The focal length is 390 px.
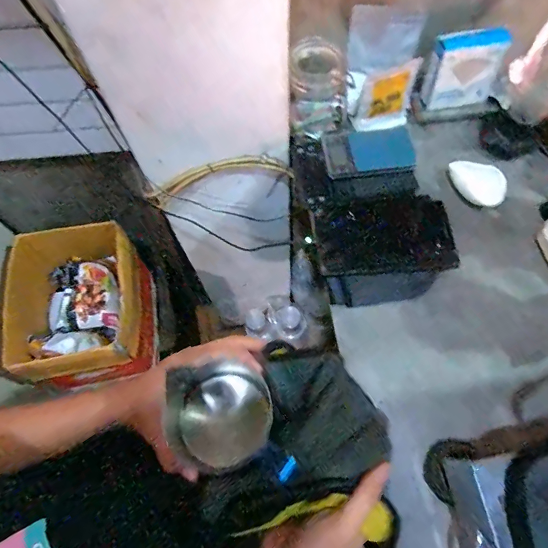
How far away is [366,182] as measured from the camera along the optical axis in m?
0.61

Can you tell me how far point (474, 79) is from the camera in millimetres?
645

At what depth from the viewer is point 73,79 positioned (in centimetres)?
67.1

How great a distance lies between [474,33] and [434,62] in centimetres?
6.9

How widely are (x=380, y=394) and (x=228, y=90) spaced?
516 mm

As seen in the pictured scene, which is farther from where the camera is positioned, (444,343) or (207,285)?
(207,285)

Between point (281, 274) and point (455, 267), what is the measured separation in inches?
23.18

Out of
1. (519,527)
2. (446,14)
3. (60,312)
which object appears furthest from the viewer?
(60,312)

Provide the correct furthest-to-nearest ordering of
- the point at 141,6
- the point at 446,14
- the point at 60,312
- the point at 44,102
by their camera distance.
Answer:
the point at 60,312, the point at 44,102, the point at 446,14, the point at 141,6

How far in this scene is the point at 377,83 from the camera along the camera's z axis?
2.084 ft

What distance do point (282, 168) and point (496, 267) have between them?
0.40m

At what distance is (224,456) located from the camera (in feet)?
1.20

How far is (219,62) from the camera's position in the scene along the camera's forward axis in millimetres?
599

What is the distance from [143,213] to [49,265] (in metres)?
0.26

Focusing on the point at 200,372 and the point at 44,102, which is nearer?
the point at 200,372

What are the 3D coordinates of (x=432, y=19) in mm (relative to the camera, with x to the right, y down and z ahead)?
(250, -401, 606)

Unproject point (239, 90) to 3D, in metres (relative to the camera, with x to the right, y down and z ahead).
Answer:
(-0.054, -0.293, 0.637)

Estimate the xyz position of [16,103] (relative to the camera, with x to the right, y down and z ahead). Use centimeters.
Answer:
(-43.8, -29.1, 71.1)

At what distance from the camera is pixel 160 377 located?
399 millimetres

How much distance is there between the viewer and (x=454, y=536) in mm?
439

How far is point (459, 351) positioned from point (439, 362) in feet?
0.11

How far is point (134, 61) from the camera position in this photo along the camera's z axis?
568 millimetres
